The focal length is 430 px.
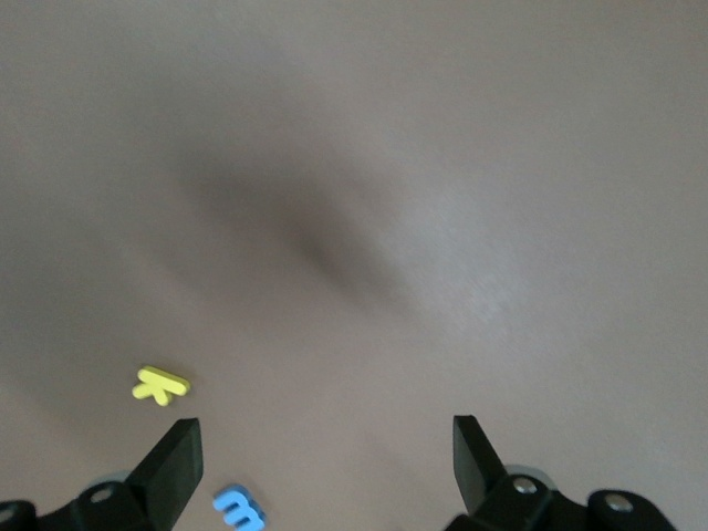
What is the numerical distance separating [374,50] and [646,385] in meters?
0.289

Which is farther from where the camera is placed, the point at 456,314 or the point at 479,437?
the point at 456,314

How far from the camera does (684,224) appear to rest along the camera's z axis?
0.276 metres

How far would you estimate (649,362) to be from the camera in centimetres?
29.1

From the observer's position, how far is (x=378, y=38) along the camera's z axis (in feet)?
0.863

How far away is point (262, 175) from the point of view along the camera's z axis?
0.909 ft

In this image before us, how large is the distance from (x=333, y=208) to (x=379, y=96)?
7.6 centimetres

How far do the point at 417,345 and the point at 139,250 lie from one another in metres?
0.198

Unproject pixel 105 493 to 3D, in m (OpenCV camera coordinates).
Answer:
(-0.061, 0.055, 0.103)

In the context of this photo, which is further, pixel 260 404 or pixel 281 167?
pixel 260 404

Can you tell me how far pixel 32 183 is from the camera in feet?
0.921

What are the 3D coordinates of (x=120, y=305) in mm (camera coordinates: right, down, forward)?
(-162, 27, 292)

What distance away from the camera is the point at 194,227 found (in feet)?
0.929

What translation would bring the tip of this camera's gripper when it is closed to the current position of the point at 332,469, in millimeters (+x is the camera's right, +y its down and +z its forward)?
(-6, 86, 144)

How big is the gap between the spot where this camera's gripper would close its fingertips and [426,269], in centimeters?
14.6

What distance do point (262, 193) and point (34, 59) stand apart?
0.165 meters

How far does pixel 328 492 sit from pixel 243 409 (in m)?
0.087

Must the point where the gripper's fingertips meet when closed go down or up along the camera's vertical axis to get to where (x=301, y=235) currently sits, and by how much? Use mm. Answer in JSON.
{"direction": "up", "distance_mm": 81}

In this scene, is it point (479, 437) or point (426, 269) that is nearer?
point (479, 437)

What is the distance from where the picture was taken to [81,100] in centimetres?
27.2

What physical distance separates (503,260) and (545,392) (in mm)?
98

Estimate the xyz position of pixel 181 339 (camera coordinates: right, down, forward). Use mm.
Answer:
(-121, 50, 295)

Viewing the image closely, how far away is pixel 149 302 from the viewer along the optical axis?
11.48 inches

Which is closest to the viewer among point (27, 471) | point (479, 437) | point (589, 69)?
point (479, 437)

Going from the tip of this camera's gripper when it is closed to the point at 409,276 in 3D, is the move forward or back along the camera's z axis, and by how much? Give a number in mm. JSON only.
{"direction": "forward", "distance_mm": 121}

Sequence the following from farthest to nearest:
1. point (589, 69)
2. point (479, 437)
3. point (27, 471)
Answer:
point (27, 471) → point (589, 69) → point (479, 437)

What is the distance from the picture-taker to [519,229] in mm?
279
